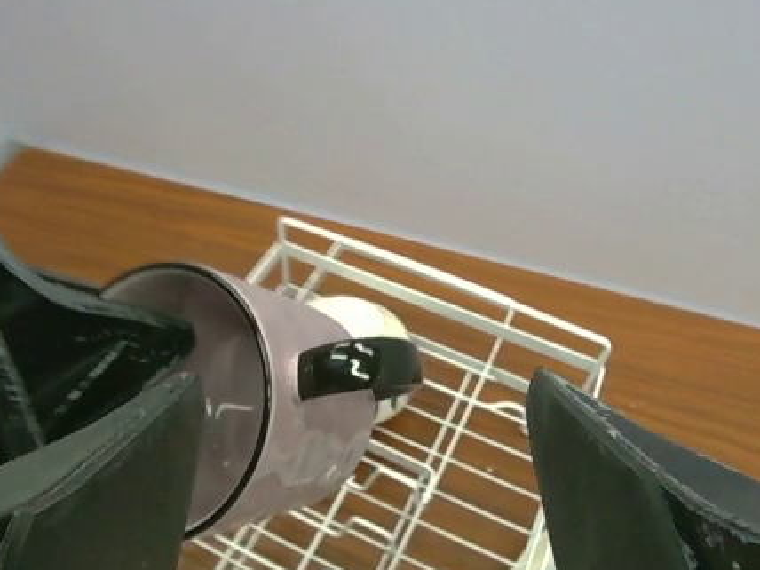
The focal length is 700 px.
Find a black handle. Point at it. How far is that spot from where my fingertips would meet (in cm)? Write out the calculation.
Where the fingertips would meet: pixel (362, 386), depth ≈ 14.9 cm
Black handle: pixel (384, 366), depth ≈ 20.7 cm
Ahead = object depth − fingertip depth = 20.7 − 14.9 = 5.8 cm
Right of the fingertips ≈ 0.6 cm
Down from the fingertips ≈ 0.1 cm
Total distance = √(ahead² + right² + down²) = √(5.8² + 0.6² + 0.1²) = 5.8 cm
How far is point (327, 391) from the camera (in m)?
0.21
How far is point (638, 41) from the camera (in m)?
0.49
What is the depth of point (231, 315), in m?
0.26
